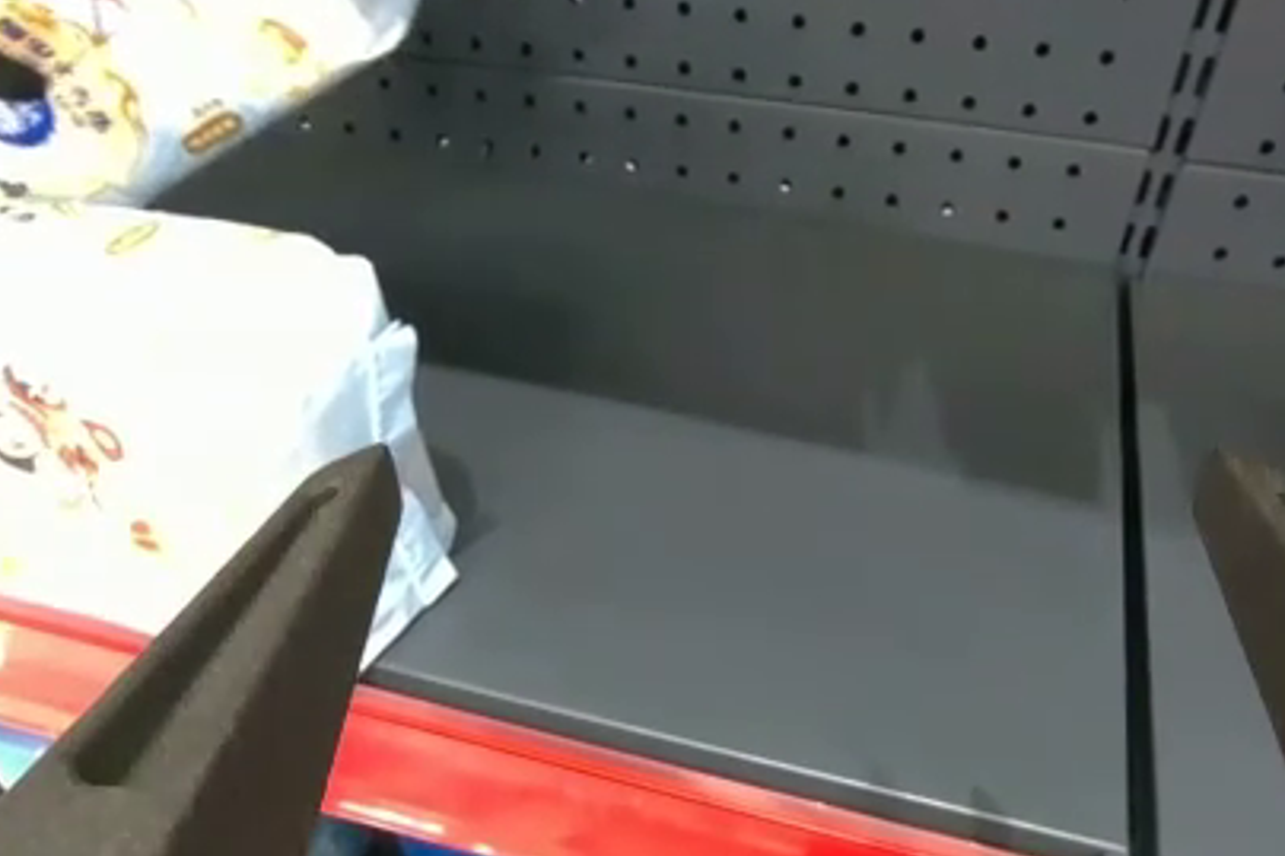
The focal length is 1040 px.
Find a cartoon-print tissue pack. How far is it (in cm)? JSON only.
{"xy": [33, 386], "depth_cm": 24.3}
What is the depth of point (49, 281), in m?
0.25
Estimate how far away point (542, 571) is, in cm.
33.4
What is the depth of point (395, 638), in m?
0.31
